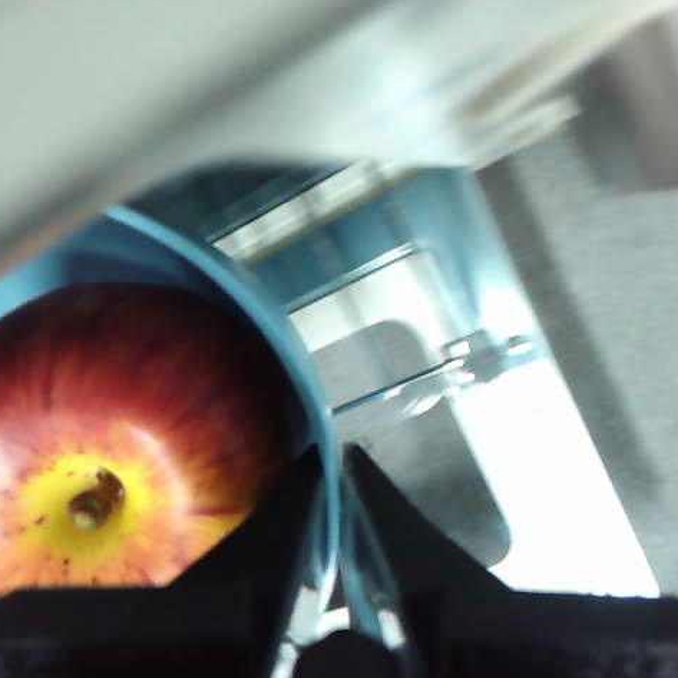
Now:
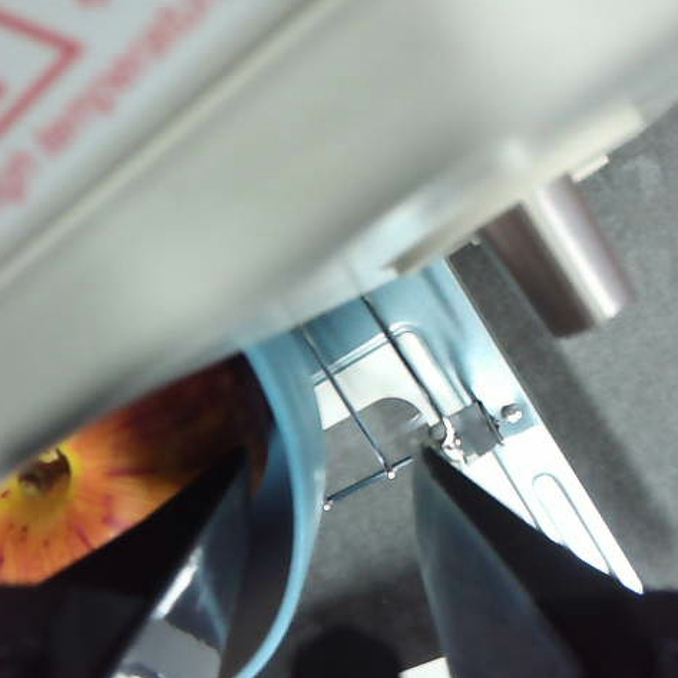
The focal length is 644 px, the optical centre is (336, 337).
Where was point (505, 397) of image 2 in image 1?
[513, 328]
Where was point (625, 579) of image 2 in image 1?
[610, 520]
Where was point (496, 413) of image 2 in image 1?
[503, 343]
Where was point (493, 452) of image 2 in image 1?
[498, 381]
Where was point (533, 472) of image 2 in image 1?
[535, 406]
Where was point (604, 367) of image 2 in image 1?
[611, 310]
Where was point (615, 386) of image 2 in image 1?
[620, 330]
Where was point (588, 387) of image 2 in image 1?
[592, 329]
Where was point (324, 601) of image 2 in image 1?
hidden
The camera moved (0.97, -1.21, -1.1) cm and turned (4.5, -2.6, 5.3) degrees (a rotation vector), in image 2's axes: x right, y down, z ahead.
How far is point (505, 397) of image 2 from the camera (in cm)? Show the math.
Match in image 1: (513, 328)
Lens distortion: small
Corrected for the turn = (513, 328) rotated by (-4.5, 2.6, -5.3) degrees = (546, 361)
Disparity in x = 546 − 505 = 41 px
Pixels from centre = 546 − 336 = 210 px
Depth = (focal length × move right − pixels from centre × move ahead) / disparity = (644 × 0.97 − 210 × (-1.1)) / 41 = (624.68 − (-231)) / 41 = 855.68 / 41 = 20.9 cm
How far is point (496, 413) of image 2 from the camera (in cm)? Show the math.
Match in image 1: (503, 343)
Lens distortion: small
Corrected for the turn = (503, 343) rotated by (-4.5, 2.6, -5.3) degrees = (537, 377)
Disparity in x = 537 − 496 = 41 px
Pixels from centre = 537 − 336 = 201 px
Depth = (focal length × move right − pixels from centre × move ahead) / disparity = (644 × 0.97 − 201 × (-1.1)) / 41 = (624.68 − (-221.1)) / 41 = 845.78 / 41 = 20.6 cm
